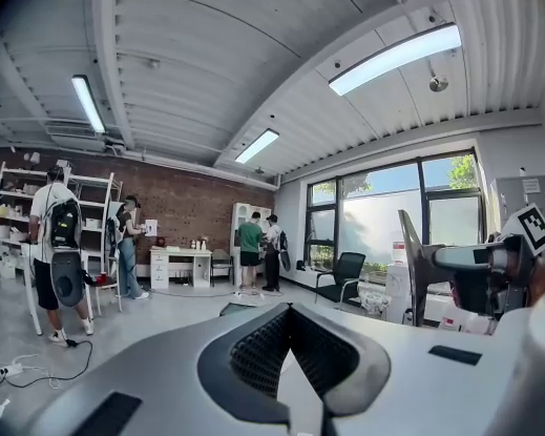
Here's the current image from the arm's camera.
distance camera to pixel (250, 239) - 307.2 centimeters.
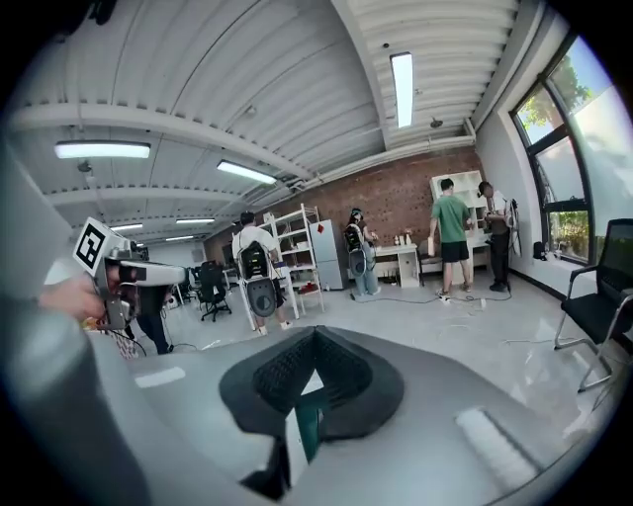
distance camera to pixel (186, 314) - 285.0 centimeters.
